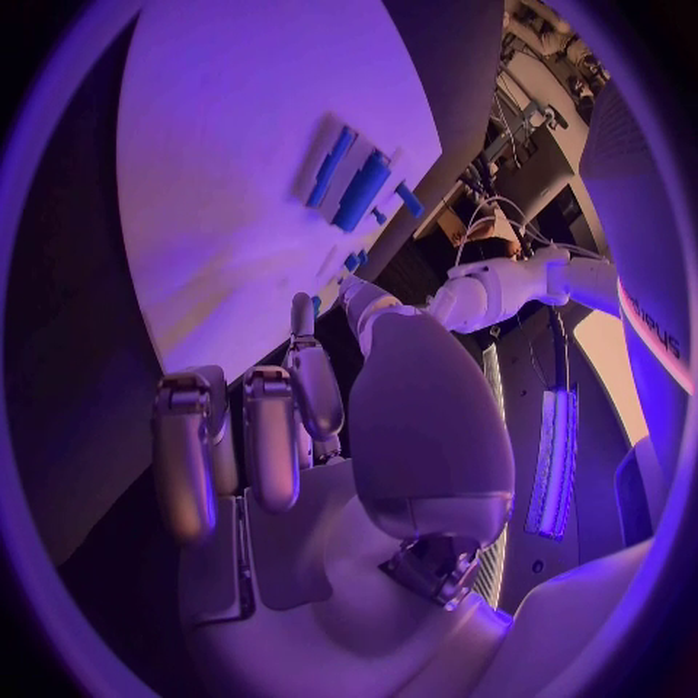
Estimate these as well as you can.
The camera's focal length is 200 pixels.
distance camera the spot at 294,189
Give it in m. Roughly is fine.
0.12 m.
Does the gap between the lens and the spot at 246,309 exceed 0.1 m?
Yes.
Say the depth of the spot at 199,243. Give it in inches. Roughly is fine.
4 in.
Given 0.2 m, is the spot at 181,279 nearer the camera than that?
Yes.
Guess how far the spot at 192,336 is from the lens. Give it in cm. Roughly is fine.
14 cm.
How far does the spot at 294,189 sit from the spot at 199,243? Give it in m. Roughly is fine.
0.07 m.
